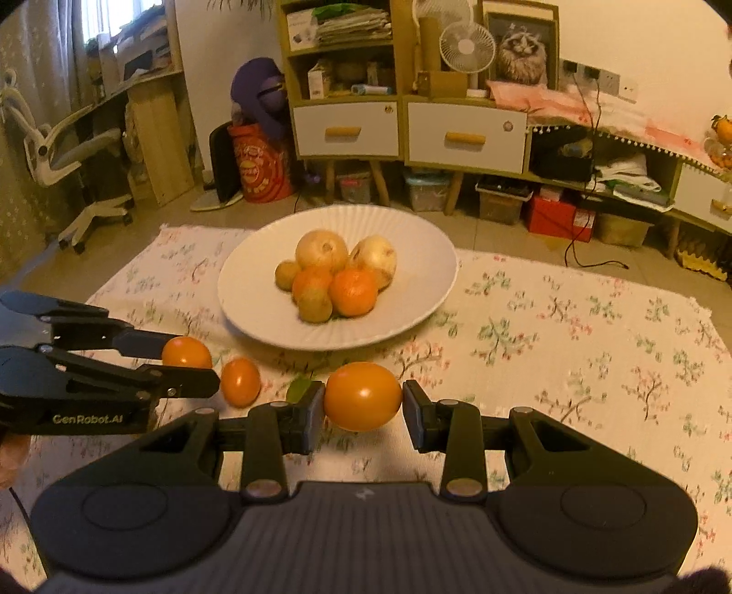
Where in the image do you see a loose orange fruit, and how far from the camera (in centimeters)? If something is missing from the image, reply "None". <240, 382>, 22 centimetres
